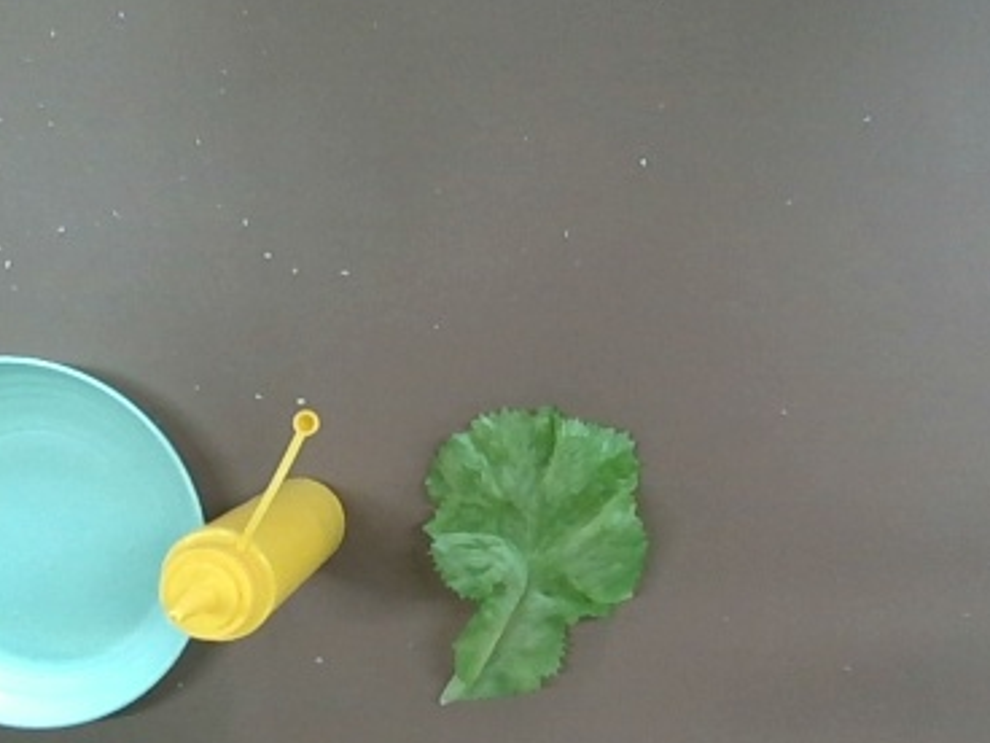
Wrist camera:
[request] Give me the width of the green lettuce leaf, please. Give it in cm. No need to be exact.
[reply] 11
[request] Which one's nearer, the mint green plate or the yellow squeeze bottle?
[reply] yellow squeeze bottle
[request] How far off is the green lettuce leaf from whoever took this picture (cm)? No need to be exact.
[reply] 55
